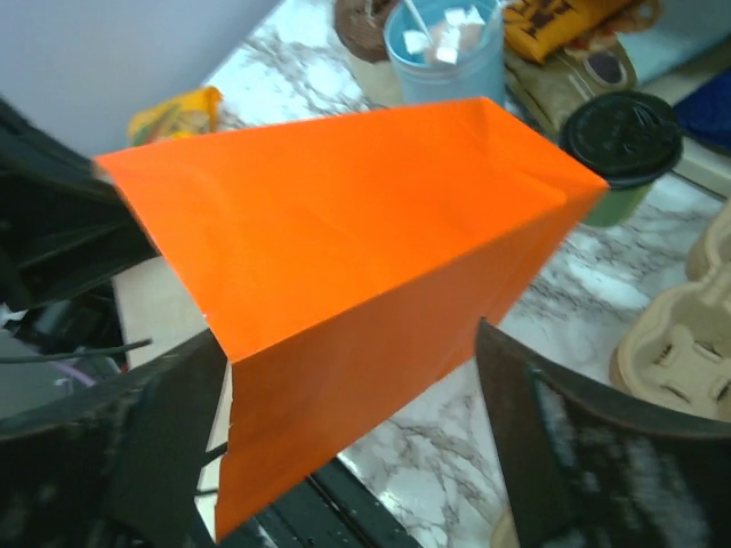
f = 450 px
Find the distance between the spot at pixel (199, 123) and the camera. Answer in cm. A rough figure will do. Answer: 59cm
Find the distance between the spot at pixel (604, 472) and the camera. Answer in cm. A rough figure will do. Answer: 7cm
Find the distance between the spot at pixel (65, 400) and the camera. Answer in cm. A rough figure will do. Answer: 9cm
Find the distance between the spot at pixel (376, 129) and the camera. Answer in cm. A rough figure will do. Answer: 25cm
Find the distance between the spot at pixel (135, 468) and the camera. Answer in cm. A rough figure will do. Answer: 9cm
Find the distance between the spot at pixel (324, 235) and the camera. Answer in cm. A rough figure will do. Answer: 18cm
